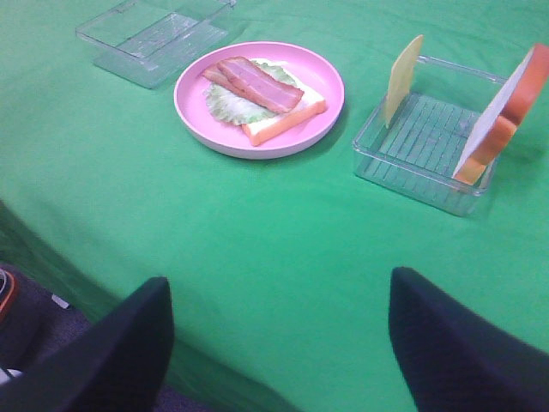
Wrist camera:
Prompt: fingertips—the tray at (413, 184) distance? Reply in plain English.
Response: The tray at (413, 184) is 34.9 cm away.

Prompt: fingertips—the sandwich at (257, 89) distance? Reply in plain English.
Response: The sandwich at (257, 89) is 41.8 cm away.

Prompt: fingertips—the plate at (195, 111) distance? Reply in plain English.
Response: The plate at (195, 111) is 43.2 cm away.

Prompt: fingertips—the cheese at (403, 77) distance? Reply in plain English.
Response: The cheese at (403, 77) is 44.6 cm away.

